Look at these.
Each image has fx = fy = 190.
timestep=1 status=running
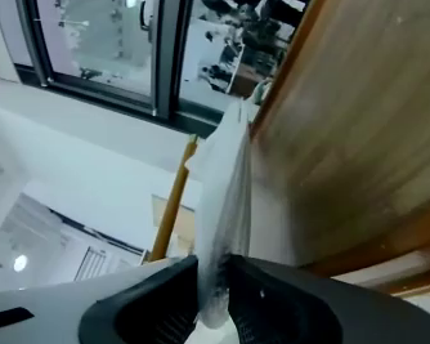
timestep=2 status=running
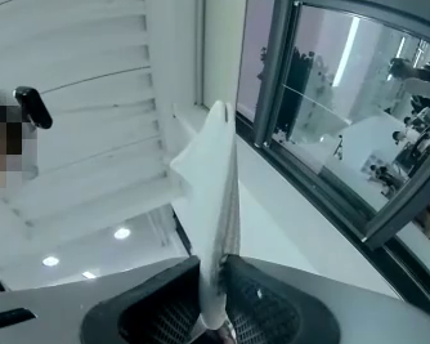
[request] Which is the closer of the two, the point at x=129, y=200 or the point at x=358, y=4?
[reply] the point at x=358, y=4
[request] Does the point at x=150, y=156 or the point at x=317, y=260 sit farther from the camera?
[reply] the point at x=150, y=156
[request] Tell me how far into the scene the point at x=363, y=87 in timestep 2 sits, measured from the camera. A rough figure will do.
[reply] 602 mm
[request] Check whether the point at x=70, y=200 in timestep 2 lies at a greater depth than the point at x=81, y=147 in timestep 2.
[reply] yes
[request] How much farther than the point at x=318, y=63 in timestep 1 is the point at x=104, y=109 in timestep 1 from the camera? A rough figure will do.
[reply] 779 mm
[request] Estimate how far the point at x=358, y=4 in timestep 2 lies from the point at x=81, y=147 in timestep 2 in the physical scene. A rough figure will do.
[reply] 2130 mm
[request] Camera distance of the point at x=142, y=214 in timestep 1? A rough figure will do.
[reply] 1487 mm
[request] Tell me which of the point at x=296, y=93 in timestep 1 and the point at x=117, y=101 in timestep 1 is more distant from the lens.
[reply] the point at x=117, y=101 in timestep 1
